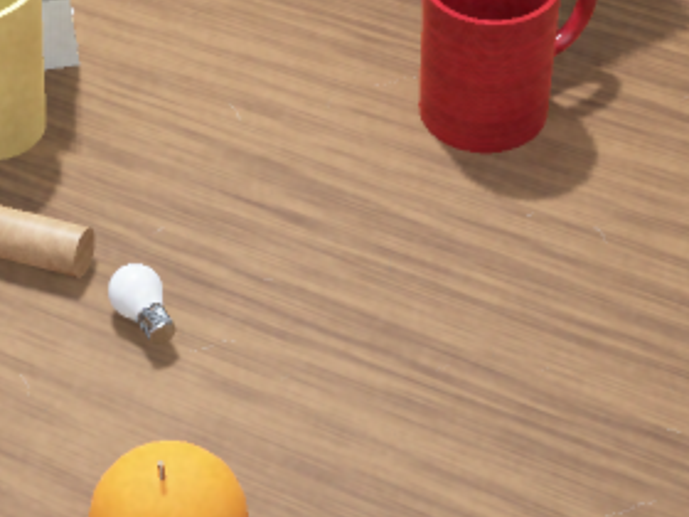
Query: Which is farther from the spot the photo was taken from, pixel <249, 434> or pixel <557, 48>?
A: pixel <249, 434> B: pixel <557, 48>
Result: B: pixel <557, 48>
Query: Which is farther from the spot the photo was taken from, pixel <126, 441> or pixel <102, 16>?
A: pixel <102, 16> B: pixel <126, 441>
Result: A: pixel <102, 16>
Query: camera to pixel <604, 387> distance pls
A: 42.7 cm B: 78.2 cm C: 23.3 cm
Result: B: 78.2 cm
Query: Give the depth of pixel <158, 377> relative to the camera.
A: 78.7 cm B: 38.9 cm C: 159.1 cm D: 322.0 cm
Result: A: 78.7 cm
